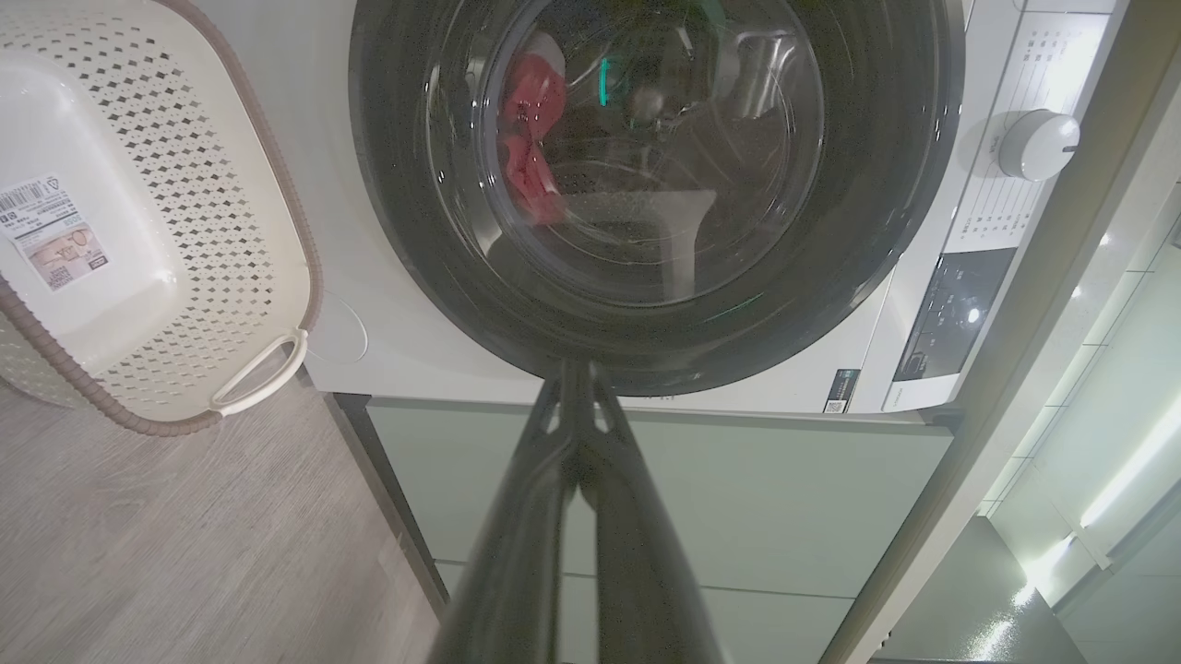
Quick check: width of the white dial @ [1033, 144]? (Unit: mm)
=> roughly 58 millimeters
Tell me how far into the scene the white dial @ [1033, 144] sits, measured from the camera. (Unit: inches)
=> roughly 14 inches
